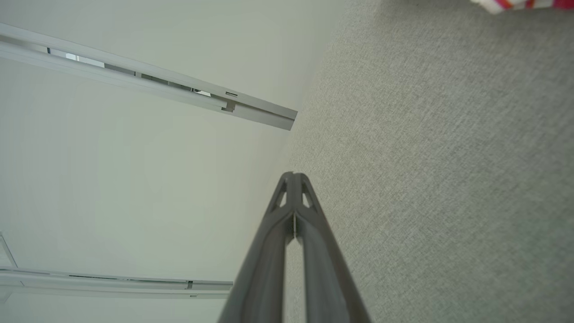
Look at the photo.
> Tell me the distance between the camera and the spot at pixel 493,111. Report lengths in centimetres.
12.0 centimeters
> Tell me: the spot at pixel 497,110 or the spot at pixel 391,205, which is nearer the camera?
The spot at pixel 497,110
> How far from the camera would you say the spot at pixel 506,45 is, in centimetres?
11.9 centimeters
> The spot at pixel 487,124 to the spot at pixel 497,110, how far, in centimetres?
0.8 centimeters
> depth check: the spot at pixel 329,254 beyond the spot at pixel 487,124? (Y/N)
N
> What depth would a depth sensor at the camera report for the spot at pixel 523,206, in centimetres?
10.1 centimeters
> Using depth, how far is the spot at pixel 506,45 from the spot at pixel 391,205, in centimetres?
12.4 centimeters
